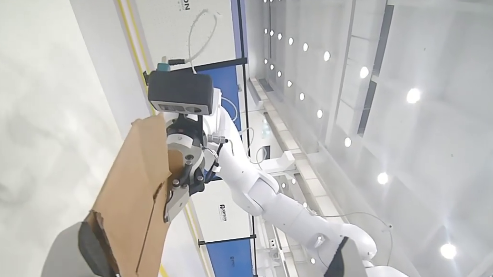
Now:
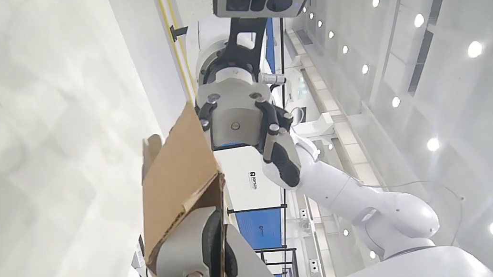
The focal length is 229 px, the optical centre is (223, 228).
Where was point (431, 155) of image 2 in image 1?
[382, 188]
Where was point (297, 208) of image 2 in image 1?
[266, 238]
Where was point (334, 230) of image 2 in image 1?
[302, 259]
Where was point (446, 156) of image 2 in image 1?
[394, 188]
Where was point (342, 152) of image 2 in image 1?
[304, 186]
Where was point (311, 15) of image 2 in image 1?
[271, 67]
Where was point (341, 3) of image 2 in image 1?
[297, 56]
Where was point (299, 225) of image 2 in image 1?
[269, 255]
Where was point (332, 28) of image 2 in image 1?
[290, 78]
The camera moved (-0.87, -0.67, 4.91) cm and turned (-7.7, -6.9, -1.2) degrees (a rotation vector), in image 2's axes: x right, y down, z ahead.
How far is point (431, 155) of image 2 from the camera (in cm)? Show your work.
Match in image 1: (382, 188)
Lens distortion: too large to triangulate
Depth by eye ≈ 370.7 cm
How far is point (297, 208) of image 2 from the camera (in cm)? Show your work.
Match in image 1: (266, 238)
Lens distortion: small
Corrected for the turn = (266, 238) rotated by (7.7, 6.9, 1.2) degrees = (296, 208)
Shift in x = 296 - 297 = -1 px, too small to triangulate
Depth by eye ≈ 560.4 cm
